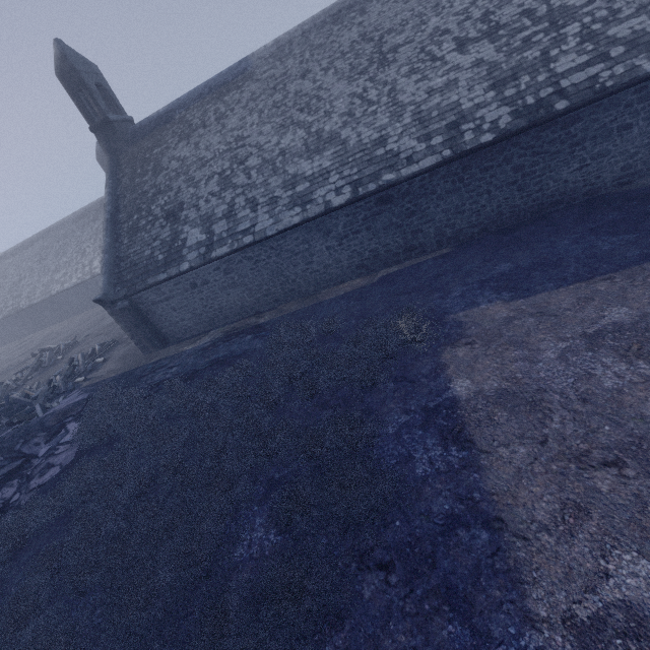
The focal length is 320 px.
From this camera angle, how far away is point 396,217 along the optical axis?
11.4m

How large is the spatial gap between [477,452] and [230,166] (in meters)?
13.5

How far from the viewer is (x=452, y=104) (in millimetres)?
10469

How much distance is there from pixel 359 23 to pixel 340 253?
30.2 ft

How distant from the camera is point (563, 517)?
160 inches

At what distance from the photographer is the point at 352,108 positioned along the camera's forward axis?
465 inches

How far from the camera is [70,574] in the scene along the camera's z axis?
19.6 feet

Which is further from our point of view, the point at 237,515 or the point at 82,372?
the point at 82,372

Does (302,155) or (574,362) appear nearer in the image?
(574,362)

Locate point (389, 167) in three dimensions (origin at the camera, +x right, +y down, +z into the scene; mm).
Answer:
(2144, -5250, 10805)

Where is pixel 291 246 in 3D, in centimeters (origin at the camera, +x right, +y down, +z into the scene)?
(-125, -298, 1232)

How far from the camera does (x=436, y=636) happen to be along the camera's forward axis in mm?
3654

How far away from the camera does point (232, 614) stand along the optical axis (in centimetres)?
450

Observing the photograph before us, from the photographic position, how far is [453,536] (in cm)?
437

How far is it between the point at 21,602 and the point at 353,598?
602 centimetres

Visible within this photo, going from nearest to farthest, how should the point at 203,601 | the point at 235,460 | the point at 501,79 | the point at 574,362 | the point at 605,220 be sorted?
the point at 203,601, the point at 574,362, the point at 235,460, the point at 605,220, the point at 501,79

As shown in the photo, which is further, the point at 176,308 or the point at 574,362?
the point at 176,308

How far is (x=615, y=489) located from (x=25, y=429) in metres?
17.1

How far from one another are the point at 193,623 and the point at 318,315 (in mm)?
8384

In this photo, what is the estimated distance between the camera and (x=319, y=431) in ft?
20.8

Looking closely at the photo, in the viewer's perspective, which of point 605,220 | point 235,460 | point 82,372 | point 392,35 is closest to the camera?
point 235,460

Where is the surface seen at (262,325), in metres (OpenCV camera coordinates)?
(-2.45, 0.02, 12.77)

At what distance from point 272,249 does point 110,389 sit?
28.6 ft
